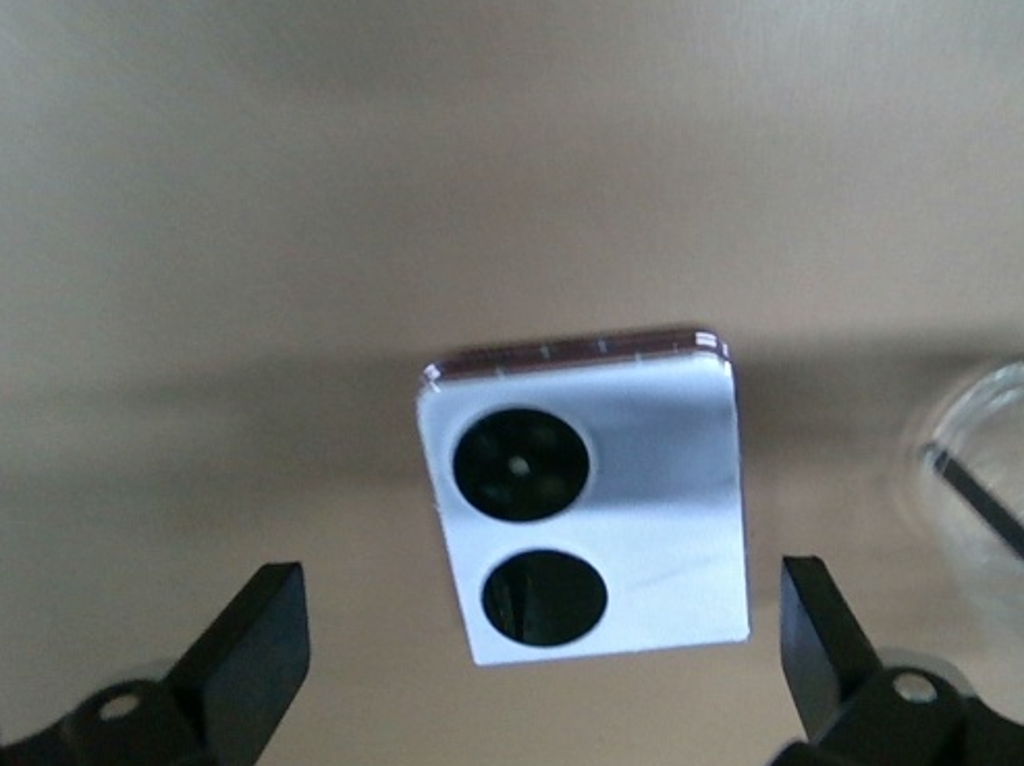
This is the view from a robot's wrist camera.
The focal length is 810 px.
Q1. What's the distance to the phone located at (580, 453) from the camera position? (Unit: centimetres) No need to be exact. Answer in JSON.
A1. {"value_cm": 19}

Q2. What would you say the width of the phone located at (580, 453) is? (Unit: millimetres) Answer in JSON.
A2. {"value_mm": 74}

